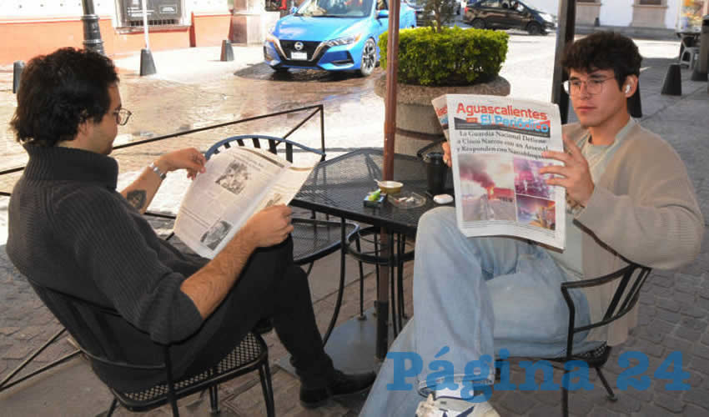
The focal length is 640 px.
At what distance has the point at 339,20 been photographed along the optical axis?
36.8 ft

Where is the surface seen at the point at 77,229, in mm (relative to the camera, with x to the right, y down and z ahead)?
(-691, 53, 1582)

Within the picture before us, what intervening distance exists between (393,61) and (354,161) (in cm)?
63

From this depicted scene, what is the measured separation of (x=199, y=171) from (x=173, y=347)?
70 cm

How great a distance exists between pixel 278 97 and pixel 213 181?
7.87m

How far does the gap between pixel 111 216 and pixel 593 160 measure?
164 centimetres

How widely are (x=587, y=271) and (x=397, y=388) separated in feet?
2.37

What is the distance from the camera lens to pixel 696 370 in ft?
9.42

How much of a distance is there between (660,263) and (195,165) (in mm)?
1583

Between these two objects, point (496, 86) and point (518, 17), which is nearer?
point (496, 86)

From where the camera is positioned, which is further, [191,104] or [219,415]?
[191,104]

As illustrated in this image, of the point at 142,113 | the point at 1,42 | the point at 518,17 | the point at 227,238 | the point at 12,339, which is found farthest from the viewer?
the point at 518,17

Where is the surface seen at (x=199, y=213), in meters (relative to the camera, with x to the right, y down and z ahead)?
(-0.52, 0.02, 2.14)

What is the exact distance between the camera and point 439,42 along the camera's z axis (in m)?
4.25

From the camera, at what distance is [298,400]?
2674mm

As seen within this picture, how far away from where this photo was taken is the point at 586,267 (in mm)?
2066

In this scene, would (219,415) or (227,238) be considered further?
(219,415)

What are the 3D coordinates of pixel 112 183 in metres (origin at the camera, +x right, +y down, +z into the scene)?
(-0.69, -0.07, 1.82)

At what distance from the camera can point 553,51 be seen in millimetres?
16500

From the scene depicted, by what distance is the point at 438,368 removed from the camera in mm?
1849

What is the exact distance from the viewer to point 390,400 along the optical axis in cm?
204

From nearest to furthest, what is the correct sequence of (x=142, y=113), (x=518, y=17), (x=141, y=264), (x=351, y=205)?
(x=141, y=264), (x=351, y=205), (x=142, y=113), (x=518, y=17)

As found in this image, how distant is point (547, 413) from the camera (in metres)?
2.60
